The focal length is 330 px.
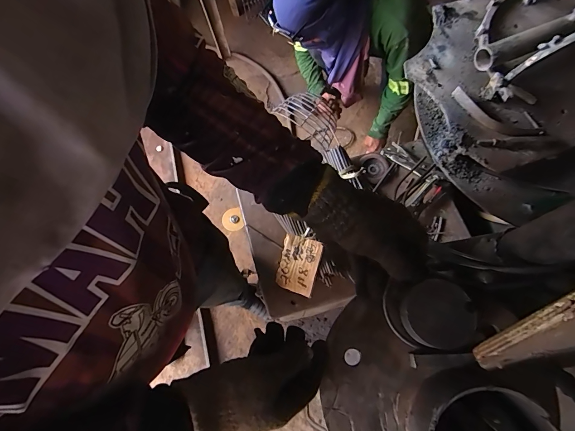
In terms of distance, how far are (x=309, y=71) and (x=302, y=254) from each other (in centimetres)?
87.6

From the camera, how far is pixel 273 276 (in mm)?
729

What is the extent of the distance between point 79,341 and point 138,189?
0.118 meters

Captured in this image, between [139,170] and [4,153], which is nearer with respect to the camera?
[4,153]

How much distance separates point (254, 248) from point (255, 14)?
55.42 inches

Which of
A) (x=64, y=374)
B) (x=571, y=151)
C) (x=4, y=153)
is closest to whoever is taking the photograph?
(x=4, y=153)

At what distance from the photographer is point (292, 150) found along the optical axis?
0.322 meters

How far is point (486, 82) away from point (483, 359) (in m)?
0.419

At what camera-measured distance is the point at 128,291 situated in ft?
0.840

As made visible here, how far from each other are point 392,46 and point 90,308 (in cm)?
105.7

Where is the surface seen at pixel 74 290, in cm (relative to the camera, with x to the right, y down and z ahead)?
(-14.4, 5.1, 22.1)

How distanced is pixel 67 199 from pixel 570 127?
0.644 metres

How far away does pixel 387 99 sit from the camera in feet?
3.941

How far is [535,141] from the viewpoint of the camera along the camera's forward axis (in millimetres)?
473

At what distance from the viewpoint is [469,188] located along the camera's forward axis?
0.481m

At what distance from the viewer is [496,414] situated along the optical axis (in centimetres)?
31.0

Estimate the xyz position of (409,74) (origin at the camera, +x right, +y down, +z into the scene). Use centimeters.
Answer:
(19.3, -22.3, 51.3)

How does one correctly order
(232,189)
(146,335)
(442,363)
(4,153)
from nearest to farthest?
(4,153)
(146,335)
(442,363)
(232,189)

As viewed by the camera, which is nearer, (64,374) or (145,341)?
(64,374)

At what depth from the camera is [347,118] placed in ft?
4.796

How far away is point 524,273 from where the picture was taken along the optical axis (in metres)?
0.359

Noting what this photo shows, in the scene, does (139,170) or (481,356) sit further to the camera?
(481,356)

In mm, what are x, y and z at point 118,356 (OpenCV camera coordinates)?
(-136, 114, 263)
